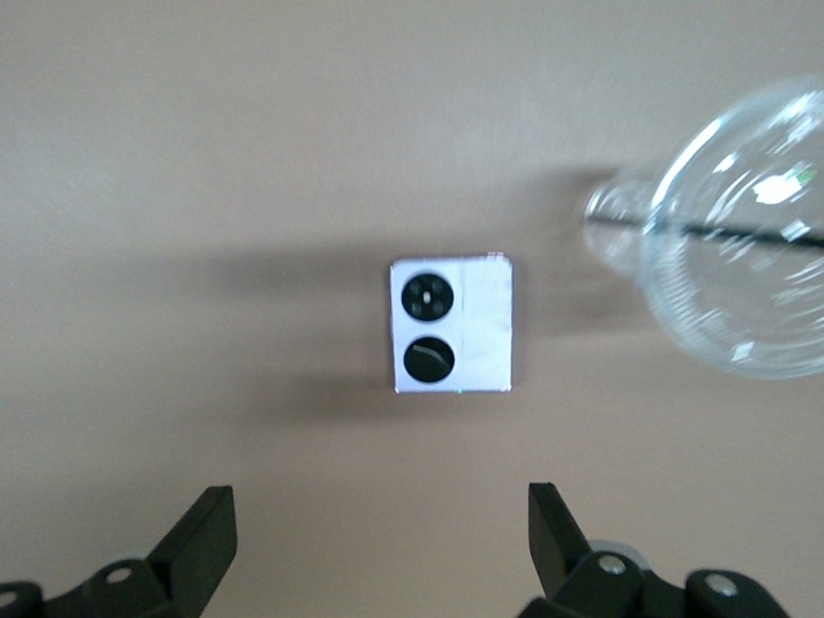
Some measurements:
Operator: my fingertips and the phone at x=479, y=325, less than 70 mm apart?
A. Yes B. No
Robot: B. No
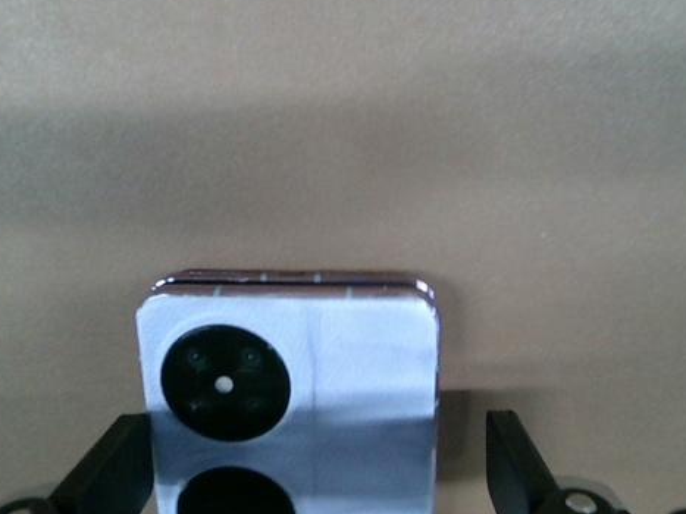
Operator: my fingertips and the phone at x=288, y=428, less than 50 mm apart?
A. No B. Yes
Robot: B. Yes
